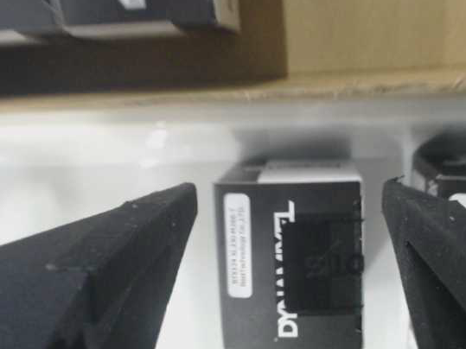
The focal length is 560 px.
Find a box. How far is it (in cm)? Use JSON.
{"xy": [289, 215], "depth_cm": 17.5}
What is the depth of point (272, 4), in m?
0.22
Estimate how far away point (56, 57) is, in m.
0.23
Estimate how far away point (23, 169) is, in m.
0.24
